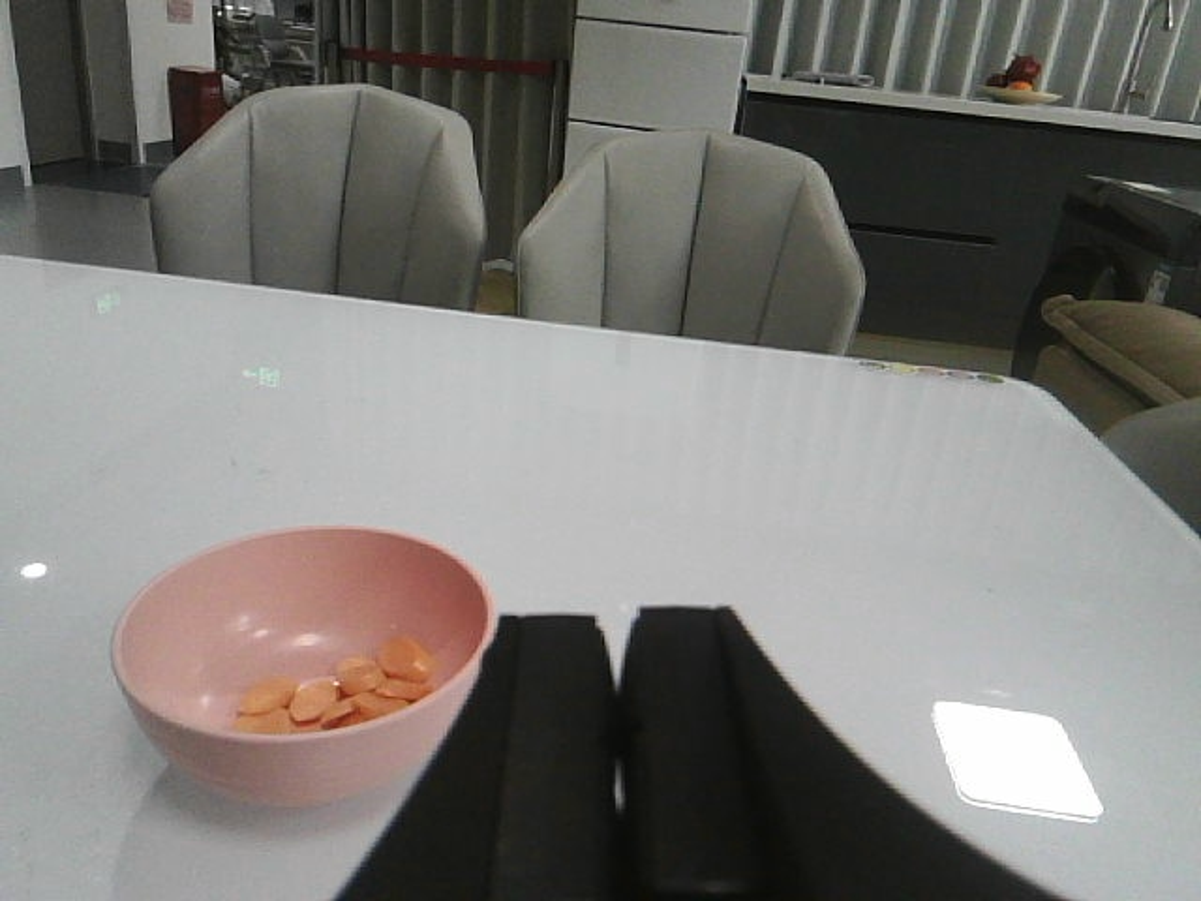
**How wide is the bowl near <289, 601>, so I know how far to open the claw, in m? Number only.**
0.132

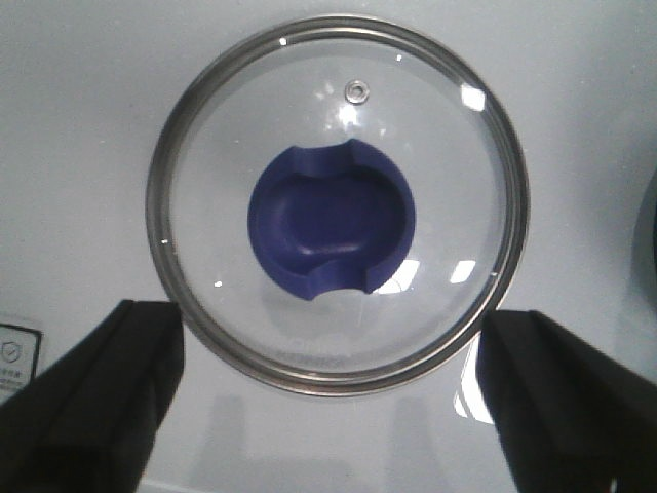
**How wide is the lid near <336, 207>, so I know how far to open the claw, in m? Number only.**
0.176

